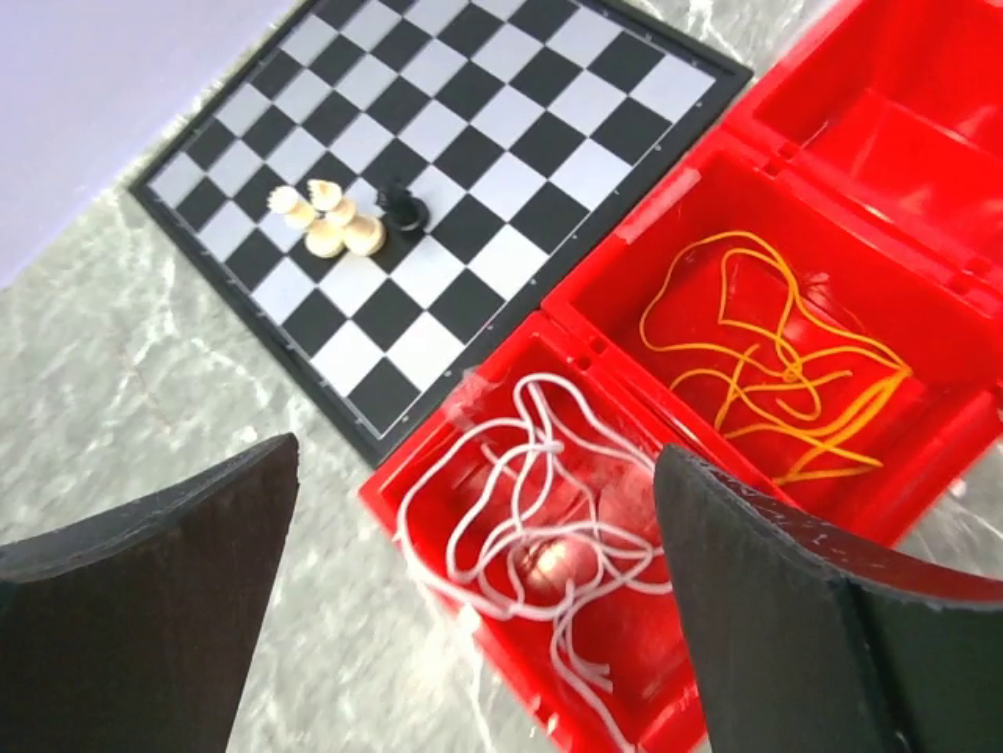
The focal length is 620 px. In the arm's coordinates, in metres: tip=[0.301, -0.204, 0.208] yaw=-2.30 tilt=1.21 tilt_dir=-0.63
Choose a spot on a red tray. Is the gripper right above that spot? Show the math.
Red tray: pixel (878, 94)
Spot straight below the gripper: (582, 521)
Gap right in the image ≈ 0.176 m
Gap up in the image ≈ 0.231 m
Image right, in the arm's axes = (cos(yaw), sin(yaw)) = (cos(-2.30), sin(-2.30)) = (-0.666, -0.746)
Image up, in the arm's axes = (-sin(yaw), cos(yaw)) = (0.746, -0.666)
Move = gap right · image right + gap up · image up = 0.176 · (-0.666, -0.746) + 0.231 · (0.746, -0.666) = (0.055, -0.285) m
New position = tip + move = (0.301, -0.204) + (0.055, -0.285) = (0.356, -0.489) m
Distance to move = √(0.055² + (-0.285)²) = 0.290 m
Lined up (within 0.02 m)? 0.290 ≥ 0.02, so no
